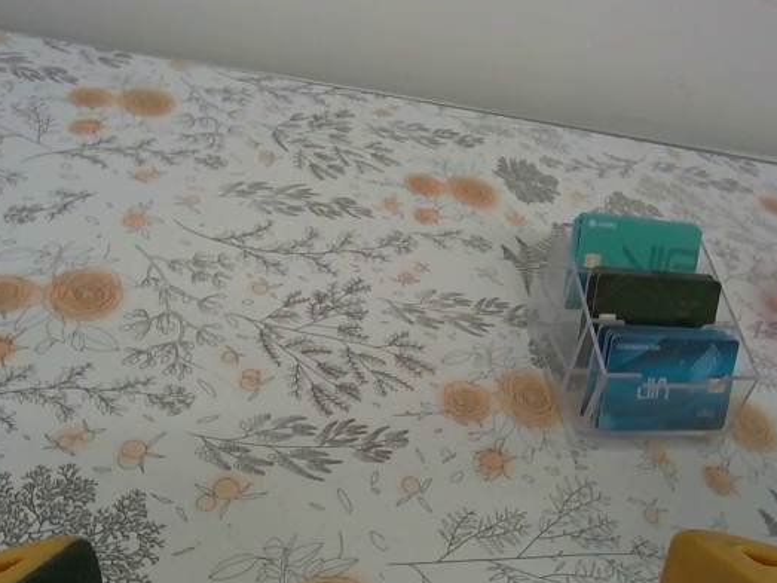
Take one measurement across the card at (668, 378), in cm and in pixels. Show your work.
Actual span ≈ 5.5 cm
Opposite edges: (666, 429), (670, 335)
Apparent span = sqrt((670 - 666)^2 + (429 - 335)^2) = 94 px
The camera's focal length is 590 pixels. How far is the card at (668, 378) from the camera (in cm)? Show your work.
Depth = focal length * actual span / apparent span = 590 * 5.5 / 94 = 34.5 cm
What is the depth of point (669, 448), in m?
0.343
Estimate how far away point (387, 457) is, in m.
0.301
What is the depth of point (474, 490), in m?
0.300
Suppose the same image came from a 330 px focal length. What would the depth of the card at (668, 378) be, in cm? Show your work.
Depth = focal length * actual span / apparent span = 330 * 5.5 / 94 = 19.3 cm
